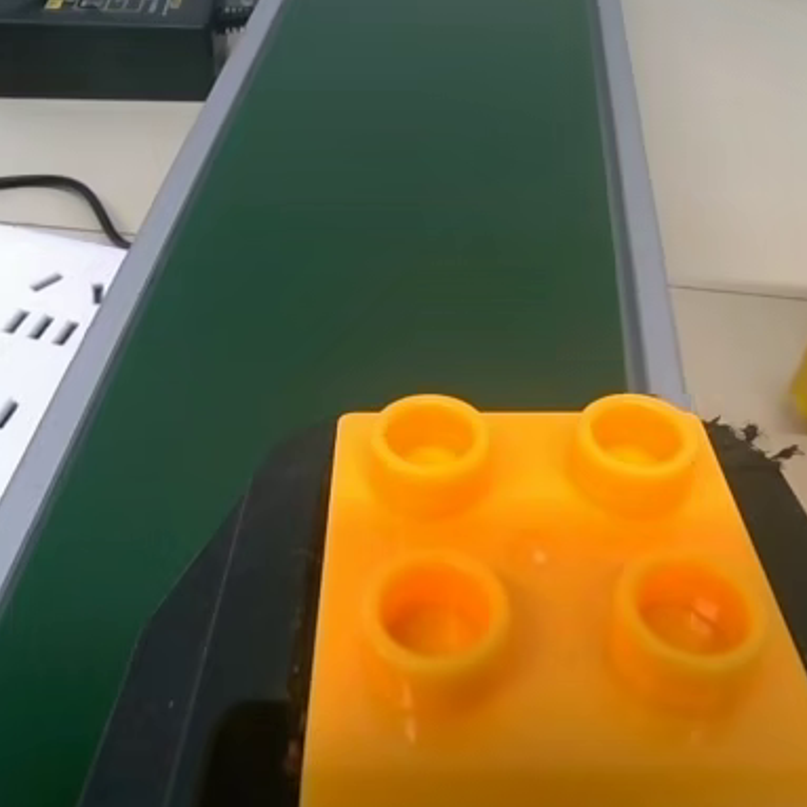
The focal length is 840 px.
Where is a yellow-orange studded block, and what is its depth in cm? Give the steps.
Pixel: (559, 677)
Edge pixels: (317, 631), (784, 631)
Apparent size = 784 - 317 = 467 px
Actual size ~ 3.6 cm
Depth = focal length * actual size / apparent size = 840 * 3.6 / 467 = 6.5 cm
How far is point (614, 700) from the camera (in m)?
0.06
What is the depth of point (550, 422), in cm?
7.8
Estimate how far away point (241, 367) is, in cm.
12.9
